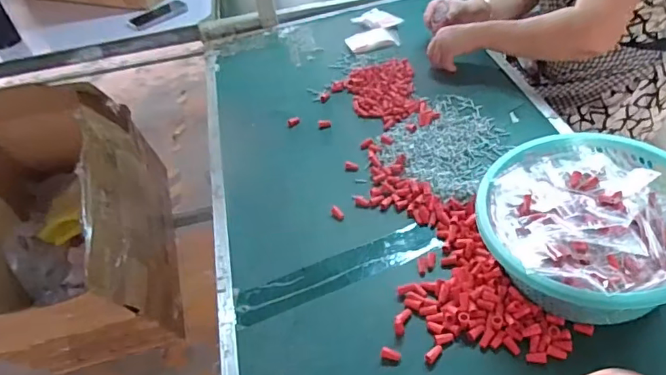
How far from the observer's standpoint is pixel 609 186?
610mm

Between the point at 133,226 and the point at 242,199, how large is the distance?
66.9 centimetres

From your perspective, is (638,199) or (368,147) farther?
(368,147)

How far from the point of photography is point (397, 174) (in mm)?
813

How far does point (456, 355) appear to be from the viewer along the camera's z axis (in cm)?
57.3

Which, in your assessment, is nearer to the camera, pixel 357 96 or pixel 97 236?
pixel 357 96

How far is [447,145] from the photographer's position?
84.9cm

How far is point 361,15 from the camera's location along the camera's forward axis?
125.0cm

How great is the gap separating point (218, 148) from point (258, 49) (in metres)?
0.365

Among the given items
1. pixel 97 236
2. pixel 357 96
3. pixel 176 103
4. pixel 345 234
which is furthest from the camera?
pixel 176 103

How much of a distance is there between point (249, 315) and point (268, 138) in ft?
1.264

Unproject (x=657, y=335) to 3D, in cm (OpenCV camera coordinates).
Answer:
(37.0, 16.8, 53.2)

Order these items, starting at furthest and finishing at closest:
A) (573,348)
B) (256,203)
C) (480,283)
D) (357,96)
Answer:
(357,96), (256,203), (480,283), (573,348)

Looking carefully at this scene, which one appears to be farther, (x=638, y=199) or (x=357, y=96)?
(x=357, y=96)

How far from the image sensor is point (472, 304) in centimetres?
60.2

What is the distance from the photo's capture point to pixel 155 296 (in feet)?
4.809

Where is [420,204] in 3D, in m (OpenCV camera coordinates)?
(0.131, 0.026, 0.752)

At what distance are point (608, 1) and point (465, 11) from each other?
0.311 meters

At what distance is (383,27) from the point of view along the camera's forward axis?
1183mm

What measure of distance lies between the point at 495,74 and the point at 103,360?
1.321m

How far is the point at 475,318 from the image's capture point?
59.1cm

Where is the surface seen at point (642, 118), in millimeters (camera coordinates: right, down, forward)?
(656, -148, 1018)

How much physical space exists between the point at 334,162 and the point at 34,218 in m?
1.176
